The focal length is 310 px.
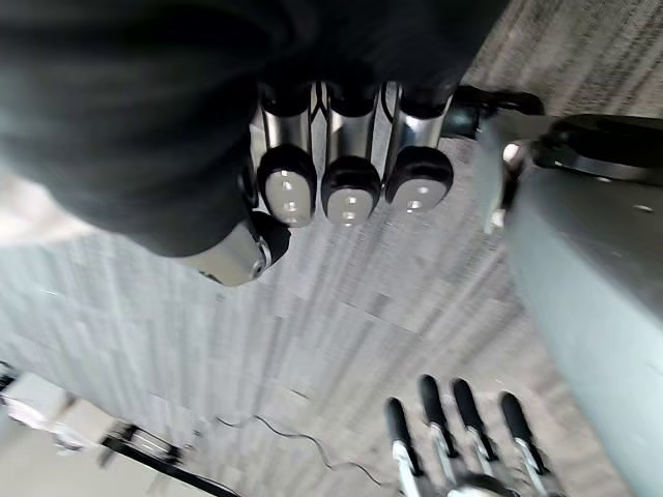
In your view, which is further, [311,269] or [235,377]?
[235,377]

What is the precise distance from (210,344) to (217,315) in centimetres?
16.1

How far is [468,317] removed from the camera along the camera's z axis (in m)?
0.790

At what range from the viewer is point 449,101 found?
88mm

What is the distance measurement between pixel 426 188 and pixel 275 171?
50 mm

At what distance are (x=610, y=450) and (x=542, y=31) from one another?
1.926 ft

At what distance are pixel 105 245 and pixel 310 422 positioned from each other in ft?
3.296

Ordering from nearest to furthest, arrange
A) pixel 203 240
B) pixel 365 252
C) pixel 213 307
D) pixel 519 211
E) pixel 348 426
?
pixel 203 240, pixel 519 211, pixel 365 252, pixel 213 307, pixel 348 426

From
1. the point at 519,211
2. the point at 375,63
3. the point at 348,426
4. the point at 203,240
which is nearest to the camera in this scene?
the point at 375,63

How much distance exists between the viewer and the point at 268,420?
1382 millimetres

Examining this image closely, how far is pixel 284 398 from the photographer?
3.969 ft

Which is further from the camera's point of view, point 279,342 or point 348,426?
point 348,426

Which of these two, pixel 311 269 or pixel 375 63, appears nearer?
pixel 375 63

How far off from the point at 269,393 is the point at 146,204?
127.1 cm

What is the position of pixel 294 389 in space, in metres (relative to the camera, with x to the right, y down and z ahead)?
(-0.103, 0.473, 1.144)

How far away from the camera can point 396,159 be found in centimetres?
10.5

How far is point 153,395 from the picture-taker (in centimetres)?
149.5

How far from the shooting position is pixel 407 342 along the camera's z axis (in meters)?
0.875

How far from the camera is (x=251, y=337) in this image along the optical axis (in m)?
1.004

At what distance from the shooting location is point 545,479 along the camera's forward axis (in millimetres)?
179

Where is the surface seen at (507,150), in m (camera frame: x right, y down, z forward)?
(0.108, -0.065, 0.183)

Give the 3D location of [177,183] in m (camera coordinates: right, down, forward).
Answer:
(-0.030, -0.016, 0.064)

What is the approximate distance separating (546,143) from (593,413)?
131 mm
